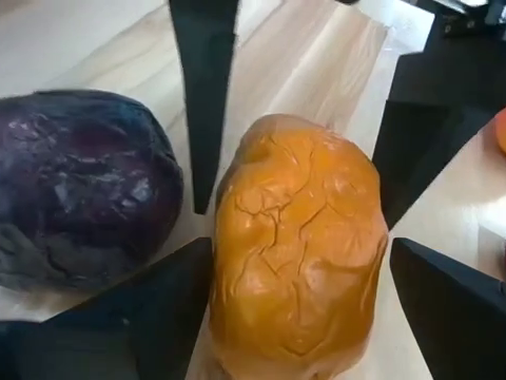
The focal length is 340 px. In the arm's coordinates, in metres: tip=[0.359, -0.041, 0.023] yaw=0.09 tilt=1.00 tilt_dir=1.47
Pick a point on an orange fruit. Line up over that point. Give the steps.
Orange fruit: pixel (296, 243)
Going straight down, the gripper lands at: (309, 253)
Error right in the picture ≈ -0.012 m
Error up in the picture ≈ -0.008 m, after correcting for the viewing angle (in raw pixels, the point is above the landing spot)
Picture right, in the arm's axes = (cos(yaw), sin(yaw)) = (cos(0.09), sin(0.09)) = (0.996, 0.090)
Picture up, in the arm's axes = (-sin(yaw), cos(yaw)) = (-0.090, 0.996)
Move = error right · picture right + error up · picture up = -0.012 · (0.996, 0.090) + (-0.008) · (-0.090, 0.996) = (-0.011, -0.009) m
Target = tip + move = (0.359, -0.041) + (-0.011, -0.009) = (0.348, -0.050) m
Distance to move = √((-0.011)² + (-0.009)²) = 0.014 m
Lined up before moving (within 0.02 m)? 0.014 < 0.02, so yes
